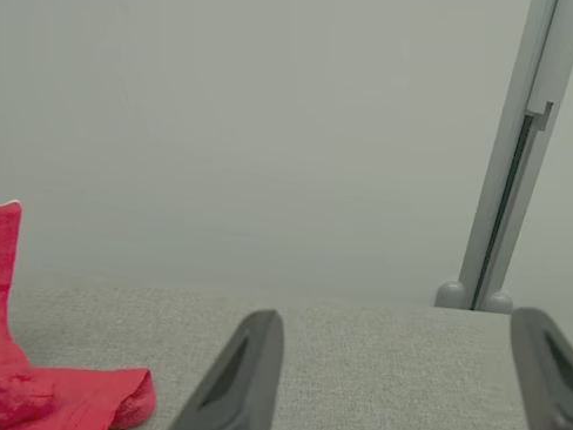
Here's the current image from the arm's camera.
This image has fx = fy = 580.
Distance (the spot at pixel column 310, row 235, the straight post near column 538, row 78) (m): 0.346
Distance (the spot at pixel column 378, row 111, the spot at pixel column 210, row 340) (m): 0.414
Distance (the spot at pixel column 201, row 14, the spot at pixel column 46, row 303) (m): 0.389
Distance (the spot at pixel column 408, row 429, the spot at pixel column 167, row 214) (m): 0.534
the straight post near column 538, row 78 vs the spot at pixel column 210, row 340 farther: straight post near column 538, row 78
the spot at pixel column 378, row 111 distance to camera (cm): 70.5
